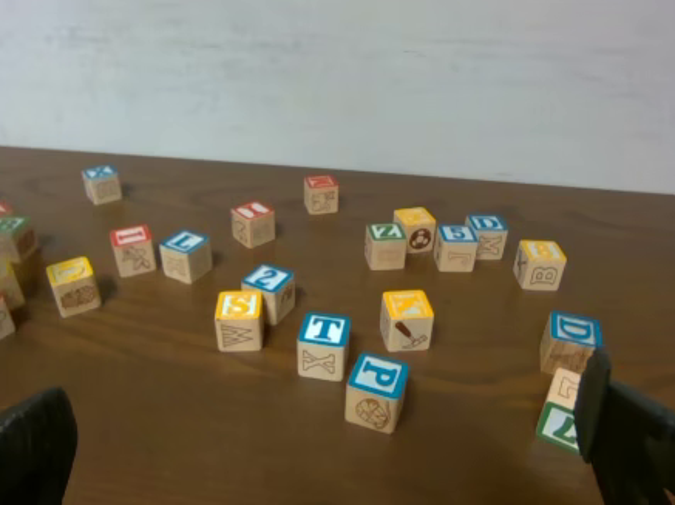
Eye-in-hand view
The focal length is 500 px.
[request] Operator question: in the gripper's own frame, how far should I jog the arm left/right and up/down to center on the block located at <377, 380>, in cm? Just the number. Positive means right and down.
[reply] 3.0, 11.2
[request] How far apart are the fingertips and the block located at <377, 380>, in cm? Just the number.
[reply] 19.3
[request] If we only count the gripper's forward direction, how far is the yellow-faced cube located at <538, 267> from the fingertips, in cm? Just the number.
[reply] 29.1
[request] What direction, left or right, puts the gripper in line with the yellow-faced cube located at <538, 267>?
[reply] right
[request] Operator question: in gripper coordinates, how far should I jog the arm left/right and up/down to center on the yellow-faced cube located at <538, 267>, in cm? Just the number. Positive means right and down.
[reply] 17.2, 11.0
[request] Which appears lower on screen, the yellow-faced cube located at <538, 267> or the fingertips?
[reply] the fingertips
